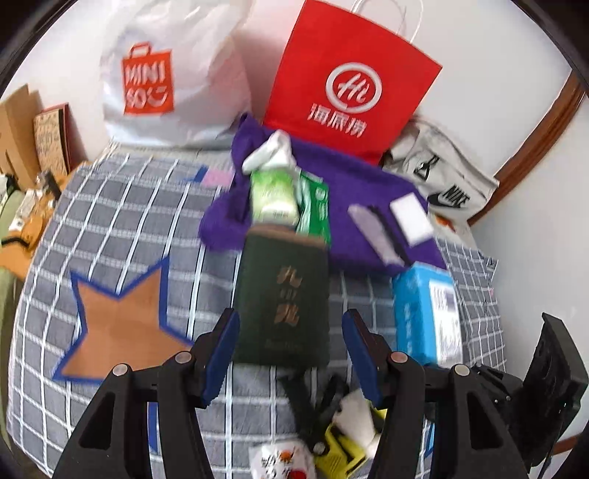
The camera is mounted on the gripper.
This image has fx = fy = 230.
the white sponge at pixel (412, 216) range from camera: 33.4cm
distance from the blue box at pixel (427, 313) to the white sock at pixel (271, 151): 27.3cm
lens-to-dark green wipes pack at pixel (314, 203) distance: 30.3cm
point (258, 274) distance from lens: 17.9cm
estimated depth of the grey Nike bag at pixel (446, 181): 36.9cm
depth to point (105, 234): 20.0cm
